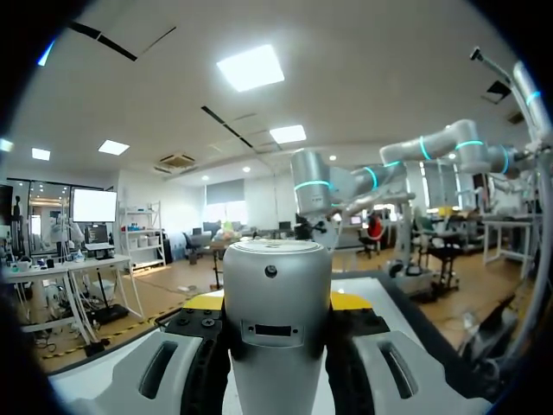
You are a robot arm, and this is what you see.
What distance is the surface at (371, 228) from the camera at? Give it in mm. 3848
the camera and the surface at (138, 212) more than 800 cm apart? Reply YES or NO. NO
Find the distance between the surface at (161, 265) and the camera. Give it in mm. 4024
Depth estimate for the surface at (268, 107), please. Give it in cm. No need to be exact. 234
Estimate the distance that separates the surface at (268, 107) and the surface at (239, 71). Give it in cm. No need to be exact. 93
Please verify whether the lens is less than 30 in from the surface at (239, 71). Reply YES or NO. NO
